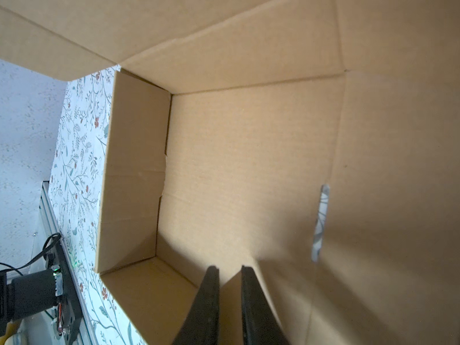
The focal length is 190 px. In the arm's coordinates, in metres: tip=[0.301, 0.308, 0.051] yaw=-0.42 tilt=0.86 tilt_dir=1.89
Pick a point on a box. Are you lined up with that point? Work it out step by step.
Box: at (354, 95)
Going straight down, the gripper lands at: (263, 261)
Error right in the image: about 0.054 m
Error up in the image: about 0.081 m
Image right, in the arm's axes = (cos(yaw), sin(yaw)) = (cos(-0.42), sin(-0.42)) = (0.913, -0.408)
Image up, in the arm's axes = (-sin(yaw), cos(yaw)) = (0.408, 0.913)
Move = error right * image right + error up * image up = 0.054 * (0.913, -0.408) + 0.081 * (0.408, 0.913) = (0.082, 0.052) m
Goal = tip + move = (0.301, 0.308) + (0.082, 0.052) = (0.383, 0.360) m
Distance to move = sqrt(0.082^2 + 0.052^2) = 0.097 m
Lined up (within 0.02 m)? 0.097 >= 0.02, so no
